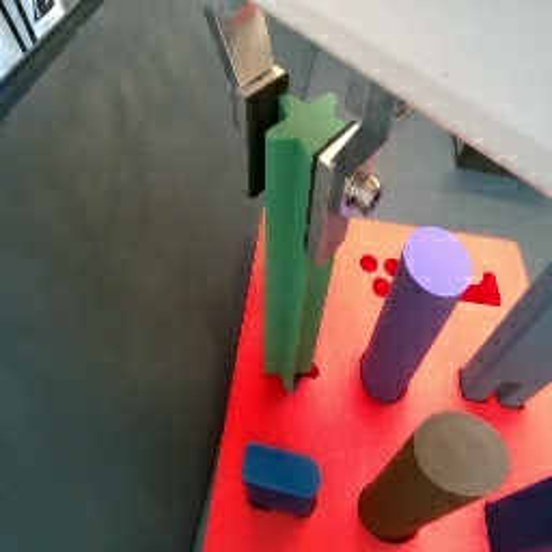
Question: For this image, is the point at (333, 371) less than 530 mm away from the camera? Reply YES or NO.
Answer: YES

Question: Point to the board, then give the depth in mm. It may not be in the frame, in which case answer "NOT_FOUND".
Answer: (294, 378), 241 mm

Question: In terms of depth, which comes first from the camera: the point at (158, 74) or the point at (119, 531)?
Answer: point at (119, 531)

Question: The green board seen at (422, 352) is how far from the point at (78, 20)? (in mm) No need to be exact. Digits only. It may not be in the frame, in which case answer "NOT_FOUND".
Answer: NOT_FOUND

